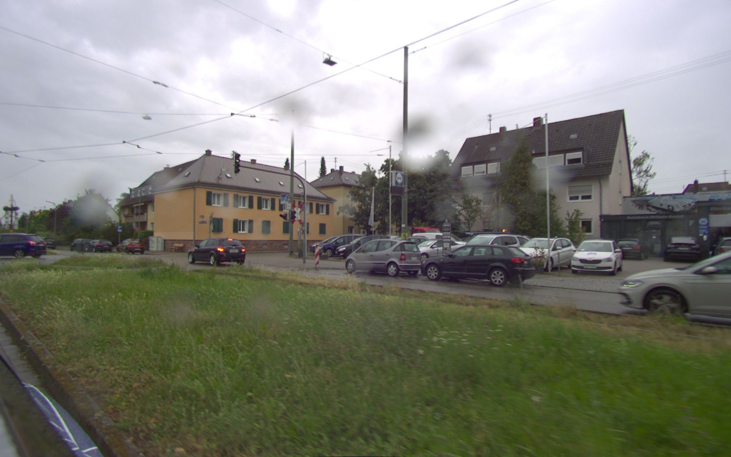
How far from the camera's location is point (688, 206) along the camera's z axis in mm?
34085

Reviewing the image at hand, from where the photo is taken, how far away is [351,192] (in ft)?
186

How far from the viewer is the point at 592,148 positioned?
34629 millimetres

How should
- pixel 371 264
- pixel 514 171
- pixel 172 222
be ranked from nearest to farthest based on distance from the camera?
1. pixel 371 264
2. pixel 514 171
3. pixel 172 222

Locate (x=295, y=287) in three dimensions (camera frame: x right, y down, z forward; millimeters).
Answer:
(-1773, 1621, 10508)

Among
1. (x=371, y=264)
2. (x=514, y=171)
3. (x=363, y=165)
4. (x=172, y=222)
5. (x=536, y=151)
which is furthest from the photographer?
(x=363, y=165)

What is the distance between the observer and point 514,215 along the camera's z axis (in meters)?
33.8

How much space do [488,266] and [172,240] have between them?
3783 centimetres

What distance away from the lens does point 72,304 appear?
6.52 meters

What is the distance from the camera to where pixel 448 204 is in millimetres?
35900

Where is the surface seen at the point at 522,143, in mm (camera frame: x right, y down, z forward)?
(14644, -7354, 34247)

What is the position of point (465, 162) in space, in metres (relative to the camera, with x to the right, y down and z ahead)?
(12.12, -7.22, 43.72)

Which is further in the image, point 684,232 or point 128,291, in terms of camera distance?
point 684,232

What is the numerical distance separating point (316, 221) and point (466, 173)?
67.6 feet

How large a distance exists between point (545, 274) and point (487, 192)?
79.2ft

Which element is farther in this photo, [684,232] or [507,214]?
[507,214]

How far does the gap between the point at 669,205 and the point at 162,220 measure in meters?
51.7

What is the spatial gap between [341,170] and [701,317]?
6087 centimetres

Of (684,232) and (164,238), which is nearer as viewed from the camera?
(684,232)

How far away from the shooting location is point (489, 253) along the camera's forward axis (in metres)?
14.4

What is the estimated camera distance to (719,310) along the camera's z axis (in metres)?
6.69

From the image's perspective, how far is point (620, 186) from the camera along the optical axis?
36.1 metres

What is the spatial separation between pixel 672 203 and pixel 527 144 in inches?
576
